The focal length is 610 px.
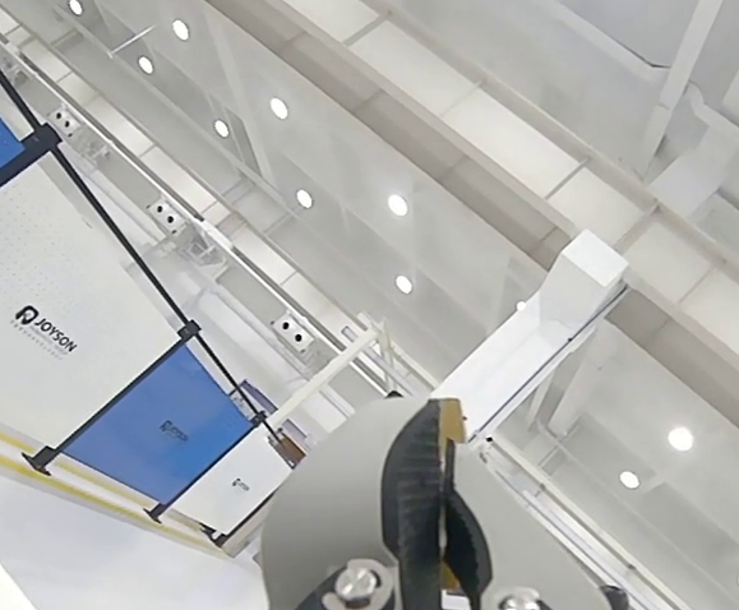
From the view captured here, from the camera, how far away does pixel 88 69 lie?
329.56 inches

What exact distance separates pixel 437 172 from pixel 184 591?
3973mm

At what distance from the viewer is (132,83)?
8.298m

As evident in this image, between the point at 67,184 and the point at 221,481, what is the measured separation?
9.574 ft

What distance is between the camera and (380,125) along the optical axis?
6061 mm

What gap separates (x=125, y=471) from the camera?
13.318ft

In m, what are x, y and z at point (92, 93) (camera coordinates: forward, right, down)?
(8.188, -3.169, -2.377)

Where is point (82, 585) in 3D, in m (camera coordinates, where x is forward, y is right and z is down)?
(2.519, -1.220, 1.157)

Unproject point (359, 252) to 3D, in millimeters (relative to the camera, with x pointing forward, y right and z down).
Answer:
(7498, -106, -589)

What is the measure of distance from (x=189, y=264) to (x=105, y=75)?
265.6cm

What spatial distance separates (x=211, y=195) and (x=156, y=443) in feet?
14.196

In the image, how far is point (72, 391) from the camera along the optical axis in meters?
3.373

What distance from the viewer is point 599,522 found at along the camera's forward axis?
20.892 feet

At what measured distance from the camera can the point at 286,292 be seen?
24.496ft

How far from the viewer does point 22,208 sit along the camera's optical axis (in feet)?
8.577

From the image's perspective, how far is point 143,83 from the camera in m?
8.296
